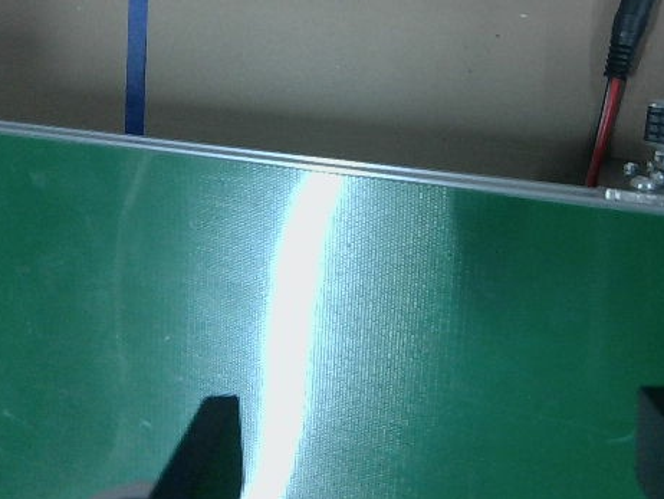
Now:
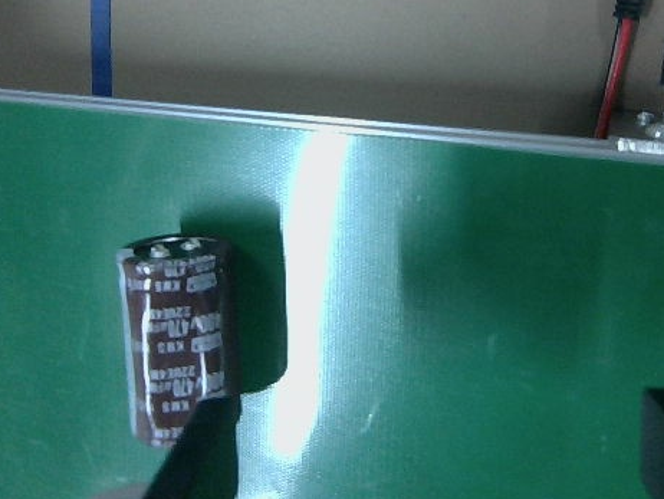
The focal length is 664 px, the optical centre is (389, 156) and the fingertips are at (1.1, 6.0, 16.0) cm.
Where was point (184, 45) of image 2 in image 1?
[211, 88]
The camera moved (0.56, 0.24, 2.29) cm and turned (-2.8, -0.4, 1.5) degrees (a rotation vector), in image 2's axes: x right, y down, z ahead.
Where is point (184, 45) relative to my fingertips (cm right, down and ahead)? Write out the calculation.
Match in image 1: (211, 88)
Lens distortion: small
Without the rotation = (211, 88) rotated by (2.8, 0.4, -1.5) degrees = (213, 60)
Disparity in x = 213 - 184 = 29 px
Pixels from centre = 213 - 389 = -176 px
Depth = (focal length × move right - pixels from centre × move ahead) / disparity = (664 × 0.56 - (-176) × 2.29) / 29 = (371.84 - (-403.04)) / 29 = 774.88 / 29 = 26.7 cm
Right of the camera = (x - centre x) × depth / focal length = (184 - 389) × 26.7 / 664 = -8.2 cm
Down from the camera = (y - centre y) × depth / focal length = (45 - 156) × 26.7 / 664 = -4.5 cm
Offset = (right, down, depth) - fingertips = (-8.2, -4.5, 26.7) - (1.1, 6.0, 16.0) = (-9.3, -10.5, 10.7) cm
If I closed now, would that point be between the fingertips? no
